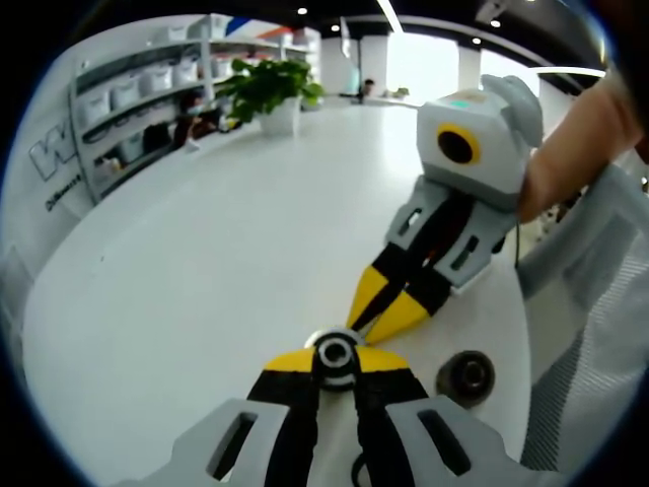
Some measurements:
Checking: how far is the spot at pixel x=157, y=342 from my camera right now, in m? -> Around 0.135 m.
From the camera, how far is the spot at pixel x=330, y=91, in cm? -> Around 395.1 cm.
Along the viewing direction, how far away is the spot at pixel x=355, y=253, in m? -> Around 0.212 m.
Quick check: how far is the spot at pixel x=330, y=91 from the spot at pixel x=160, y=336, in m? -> Around 5.279 m.
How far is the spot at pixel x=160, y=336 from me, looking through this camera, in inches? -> Around 5.5 in.
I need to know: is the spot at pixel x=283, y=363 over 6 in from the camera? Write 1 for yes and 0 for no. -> 0
